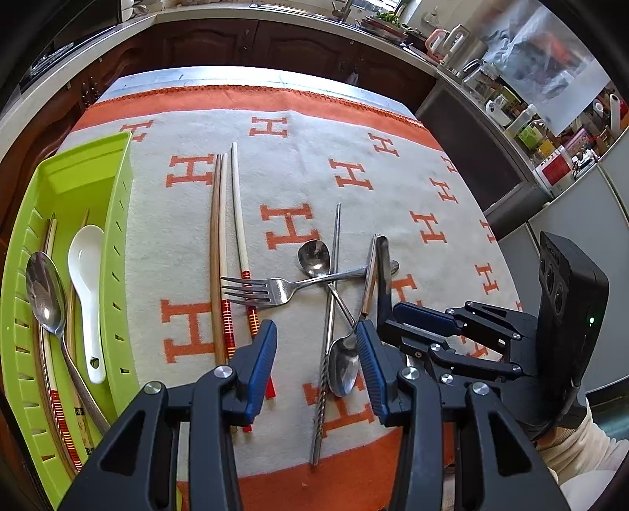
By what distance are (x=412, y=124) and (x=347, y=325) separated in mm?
457

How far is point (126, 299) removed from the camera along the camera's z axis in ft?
0.442

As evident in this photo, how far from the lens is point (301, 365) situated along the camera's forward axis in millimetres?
158

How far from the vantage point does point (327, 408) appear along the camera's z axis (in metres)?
0.149

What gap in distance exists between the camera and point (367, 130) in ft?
1.074

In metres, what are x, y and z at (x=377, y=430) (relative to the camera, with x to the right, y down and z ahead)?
(0.050, 0.125, 0.149)

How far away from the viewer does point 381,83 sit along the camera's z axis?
29.01 inches

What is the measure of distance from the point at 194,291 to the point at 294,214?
0.108 m

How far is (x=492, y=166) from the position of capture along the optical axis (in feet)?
1.885

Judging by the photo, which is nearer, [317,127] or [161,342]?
[161,342]

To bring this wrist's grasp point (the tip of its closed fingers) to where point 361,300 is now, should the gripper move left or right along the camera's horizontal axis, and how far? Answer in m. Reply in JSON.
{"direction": "right", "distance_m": 0.040}

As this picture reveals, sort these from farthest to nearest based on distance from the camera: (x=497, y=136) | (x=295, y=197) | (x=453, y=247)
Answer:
(x=497, y=136), (x=453, y=247), (x=295, y=197)

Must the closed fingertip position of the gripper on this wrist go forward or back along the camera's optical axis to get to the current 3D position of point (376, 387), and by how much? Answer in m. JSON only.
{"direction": "back", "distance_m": 0.053}

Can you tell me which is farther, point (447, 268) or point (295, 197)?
point (447, 268)

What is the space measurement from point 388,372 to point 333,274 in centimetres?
11.9

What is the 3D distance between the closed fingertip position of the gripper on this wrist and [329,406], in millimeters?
68

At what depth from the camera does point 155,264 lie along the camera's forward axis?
0.502 ft

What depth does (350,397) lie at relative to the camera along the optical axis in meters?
0.157

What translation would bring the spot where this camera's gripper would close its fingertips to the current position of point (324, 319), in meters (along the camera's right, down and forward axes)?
(0.009, 0.005, 0.048)

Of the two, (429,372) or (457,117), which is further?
(457,117)

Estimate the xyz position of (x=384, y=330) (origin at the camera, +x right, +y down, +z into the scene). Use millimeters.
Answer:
(52, 47, 167)

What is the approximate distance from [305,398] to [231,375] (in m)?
0.093

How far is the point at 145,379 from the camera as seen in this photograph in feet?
0.388

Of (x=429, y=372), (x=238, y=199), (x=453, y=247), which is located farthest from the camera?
(x=453, y=247)

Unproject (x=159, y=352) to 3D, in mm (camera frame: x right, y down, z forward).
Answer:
(-102, 57, 130)

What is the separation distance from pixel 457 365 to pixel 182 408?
0.475 feet

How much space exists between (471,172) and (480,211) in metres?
0.461
